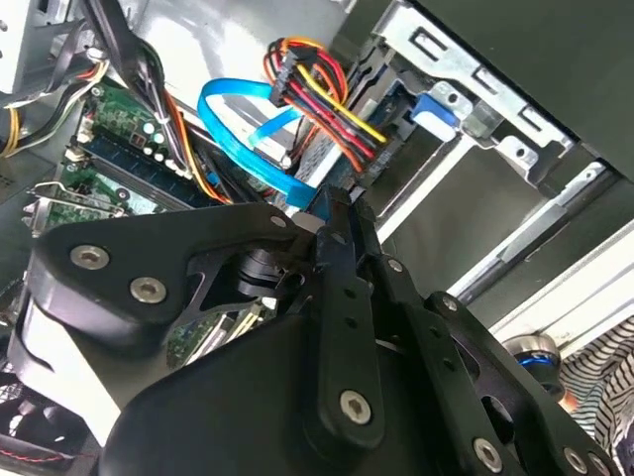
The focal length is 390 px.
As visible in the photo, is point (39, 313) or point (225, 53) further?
point (225, 53)

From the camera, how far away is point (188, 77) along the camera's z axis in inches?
11.59

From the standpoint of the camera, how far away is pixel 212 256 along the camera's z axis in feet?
0.300

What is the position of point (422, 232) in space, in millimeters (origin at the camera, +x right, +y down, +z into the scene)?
(75, -3, 274)

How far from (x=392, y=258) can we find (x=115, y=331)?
0.087 metres

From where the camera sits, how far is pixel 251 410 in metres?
0.062

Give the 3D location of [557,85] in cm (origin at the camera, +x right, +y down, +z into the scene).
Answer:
(7.7, -4.8, 12.3)

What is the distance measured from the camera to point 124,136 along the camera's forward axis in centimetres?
30.2

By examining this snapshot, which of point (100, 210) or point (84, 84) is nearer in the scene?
point (84, 84)

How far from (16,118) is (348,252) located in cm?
28.3

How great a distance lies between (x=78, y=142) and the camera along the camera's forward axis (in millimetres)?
284

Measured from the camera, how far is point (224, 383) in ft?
0.210

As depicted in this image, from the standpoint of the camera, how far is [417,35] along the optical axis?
12.1 cm

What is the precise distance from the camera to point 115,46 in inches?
6.83

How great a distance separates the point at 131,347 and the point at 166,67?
278mm

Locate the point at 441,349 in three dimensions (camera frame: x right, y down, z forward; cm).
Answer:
(2.8, 2.5, 8.7)

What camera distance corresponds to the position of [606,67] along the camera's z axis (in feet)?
0.394

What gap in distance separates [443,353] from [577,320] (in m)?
0.416

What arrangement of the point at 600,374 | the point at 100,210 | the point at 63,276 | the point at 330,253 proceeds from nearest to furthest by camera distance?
the point at 63,276 → the point at 330,253 → the point at 100,210 → the point at 600,374

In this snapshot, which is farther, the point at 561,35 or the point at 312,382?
the point at 561,35

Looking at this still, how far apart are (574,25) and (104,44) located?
0.647ft

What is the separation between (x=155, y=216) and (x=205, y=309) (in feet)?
0.087

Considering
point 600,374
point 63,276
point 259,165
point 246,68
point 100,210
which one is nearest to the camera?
point 63,276
